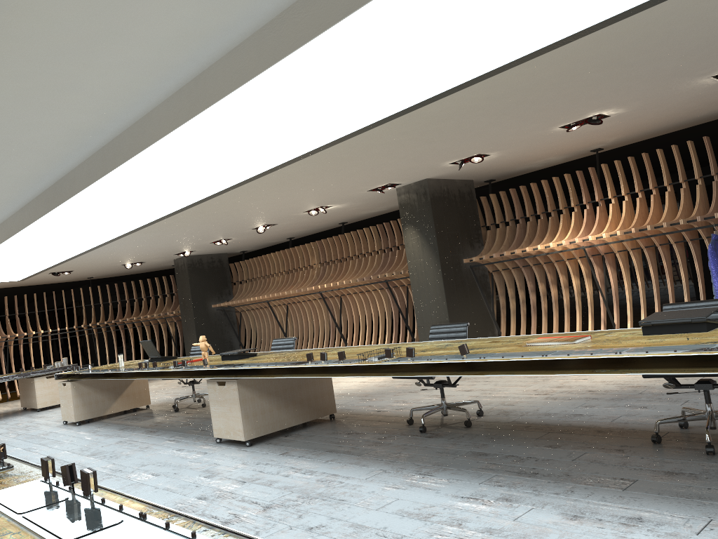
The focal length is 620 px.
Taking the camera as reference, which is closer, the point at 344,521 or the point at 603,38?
the point at 344,521

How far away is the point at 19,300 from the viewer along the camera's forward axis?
73.4 feet

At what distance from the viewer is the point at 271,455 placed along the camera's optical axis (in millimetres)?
5301

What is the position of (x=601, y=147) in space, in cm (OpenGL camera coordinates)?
(337, 154, -865)

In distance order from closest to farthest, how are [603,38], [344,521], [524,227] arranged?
1. [344,521]
2. [603,38]
3. [524,227]

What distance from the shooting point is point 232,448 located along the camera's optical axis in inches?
228

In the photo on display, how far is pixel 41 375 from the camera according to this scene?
11921 millimetres

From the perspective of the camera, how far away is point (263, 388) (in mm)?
5955

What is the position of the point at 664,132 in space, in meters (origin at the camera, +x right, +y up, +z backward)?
(4.05, 1.67, -8.25)

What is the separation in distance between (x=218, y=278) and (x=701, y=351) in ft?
43.2

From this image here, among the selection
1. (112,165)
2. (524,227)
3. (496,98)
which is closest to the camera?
(112,165)

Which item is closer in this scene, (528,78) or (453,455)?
(453,455)

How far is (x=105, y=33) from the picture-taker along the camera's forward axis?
3240 millimetres

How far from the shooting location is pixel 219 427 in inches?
239

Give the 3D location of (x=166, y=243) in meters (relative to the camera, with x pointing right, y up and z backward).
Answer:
(-3.70, 0.29, -11.94)

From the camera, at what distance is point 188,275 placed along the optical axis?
14.5m

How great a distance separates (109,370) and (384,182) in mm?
4467

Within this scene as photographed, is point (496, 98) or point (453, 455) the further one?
point (496, 98)

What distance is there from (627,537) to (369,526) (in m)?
1.29

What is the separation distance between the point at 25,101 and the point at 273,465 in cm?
317

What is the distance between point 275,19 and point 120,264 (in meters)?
12.3

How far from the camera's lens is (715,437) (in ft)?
13.0

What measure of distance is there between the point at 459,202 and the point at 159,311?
9.66 m
